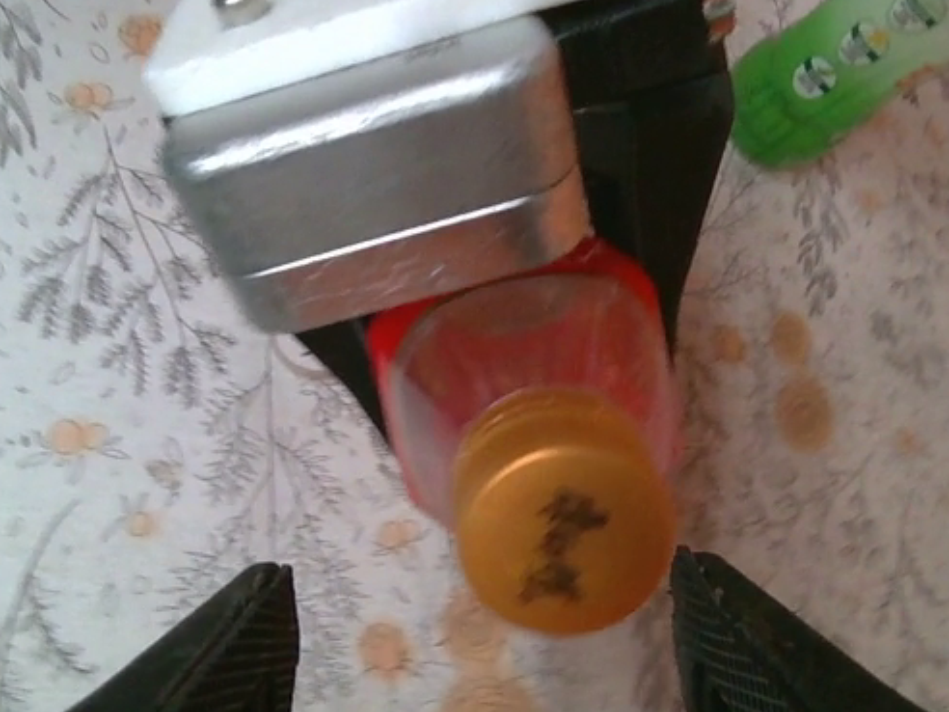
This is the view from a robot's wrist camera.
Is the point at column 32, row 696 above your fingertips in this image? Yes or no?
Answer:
No.
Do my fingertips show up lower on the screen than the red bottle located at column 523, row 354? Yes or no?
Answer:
Yes.
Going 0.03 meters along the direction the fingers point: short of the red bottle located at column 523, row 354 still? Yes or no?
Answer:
Yes.
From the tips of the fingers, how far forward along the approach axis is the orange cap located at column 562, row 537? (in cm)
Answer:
Around 0.5 centimeters.
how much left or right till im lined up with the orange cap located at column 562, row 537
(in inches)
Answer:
0.4 inches to the right.
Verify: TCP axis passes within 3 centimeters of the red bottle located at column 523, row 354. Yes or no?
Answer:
Yes.
